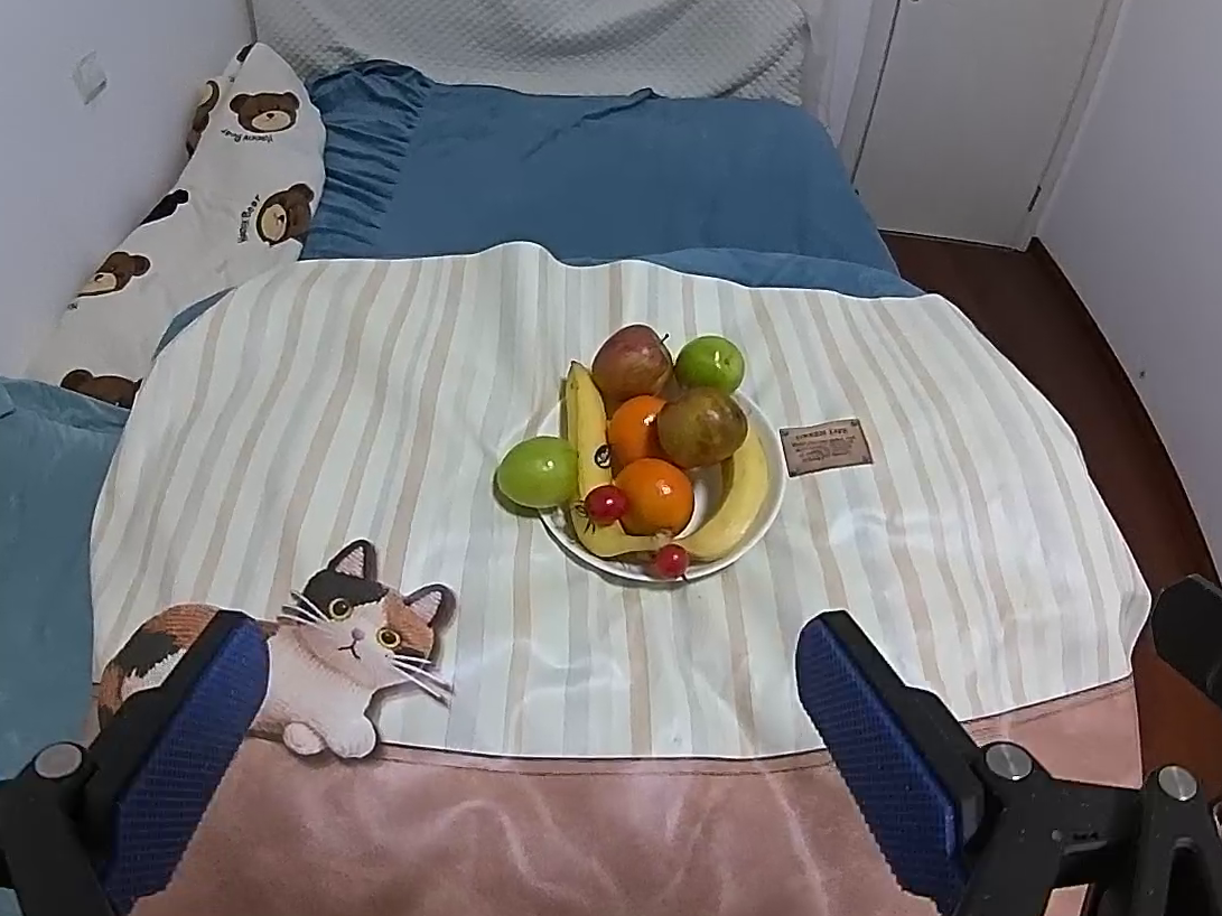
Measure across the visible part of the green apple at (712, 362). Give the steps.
Actual span ≈ 5.1 cm
Edge pixels: (677, 357), (744, 367)
Span in the image = sqrt((744 - 677)^2 + (367 - 357)^2) = 68 px
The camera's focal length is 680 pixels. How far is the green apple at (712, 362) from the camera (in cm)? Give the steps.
Distance from the camera = focal length * actual span / span in the image = 680 * 5.1 / 68 = 51.0 cm
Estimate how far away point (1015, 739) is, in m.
0.331
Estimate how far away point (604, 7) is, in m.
1.419
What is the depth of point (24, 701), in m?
0.537
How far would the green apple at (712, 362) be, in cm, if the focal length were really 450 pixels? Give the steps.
Distance from the camera = focal length * actual span / span in the image = 450 * 5.1 / 68 = 33.8 cm
